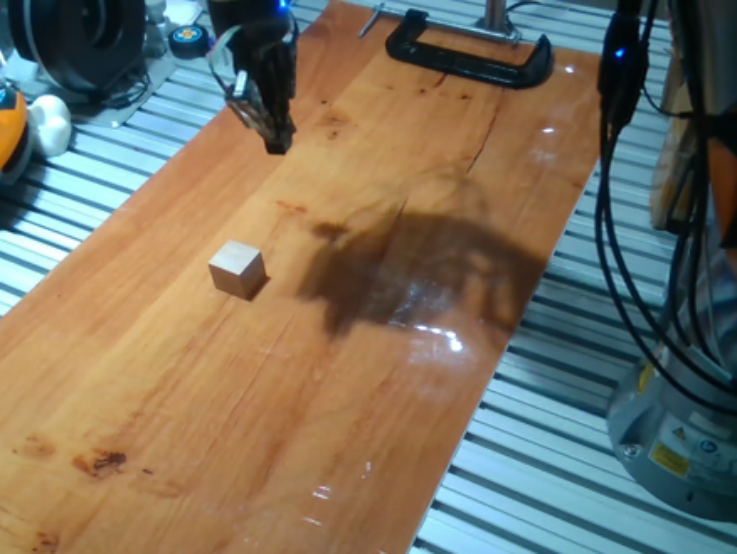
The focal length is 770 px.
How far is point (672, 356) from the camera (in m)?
0.702
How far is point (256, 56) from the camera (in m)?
0.761
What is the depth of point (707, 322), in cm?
67.8
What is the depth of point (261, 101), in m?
0.798
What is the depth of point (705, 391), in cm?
67.7
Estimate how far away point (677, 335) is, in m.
0.698
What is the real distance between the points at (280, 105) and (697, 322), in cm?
47.0
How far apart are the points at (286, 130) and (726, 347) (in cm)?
49.1
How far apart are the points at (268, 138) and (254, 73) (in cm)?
8.3
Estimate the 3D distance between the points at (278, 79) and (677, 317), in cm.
45.9
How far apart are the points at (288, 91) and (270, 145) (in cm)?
6.1
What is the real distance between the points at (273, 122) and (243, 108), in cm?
5.2
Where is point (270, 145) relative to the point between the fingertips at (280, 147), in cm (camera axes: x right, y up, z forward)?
-0.9, -0.2, -1.9
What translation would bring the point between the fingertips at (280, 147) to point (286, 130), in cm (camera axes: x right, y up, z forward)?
0.9, 1.6, -1.1
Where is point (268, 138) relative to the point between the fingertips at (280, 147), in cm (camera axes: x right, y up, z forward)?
-0.9, 0.4, -2.7
